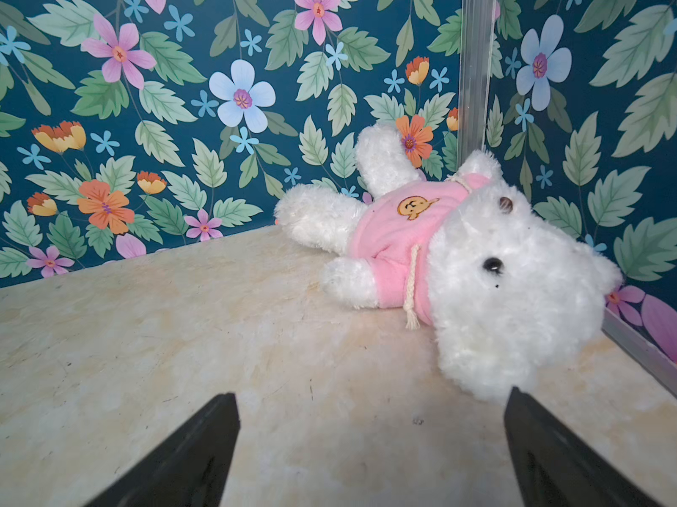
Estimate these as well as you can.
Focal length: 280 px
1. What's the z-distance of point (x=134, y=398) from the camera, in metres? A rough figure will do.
The camera is 0.26 m from point (x=134, y=398).
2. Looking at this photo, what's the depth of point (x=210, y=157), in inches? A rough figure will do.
I'd say 17 in.
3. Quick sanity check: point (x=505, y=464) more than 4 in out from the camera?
Yep.
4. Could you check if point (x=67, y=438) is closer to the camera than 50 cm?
Yep.
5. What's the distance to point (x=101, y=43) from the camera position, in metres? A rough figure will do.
Maybe 0.37 m.
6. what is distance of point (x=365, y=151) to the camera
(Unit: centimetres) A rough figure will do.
35 cm.
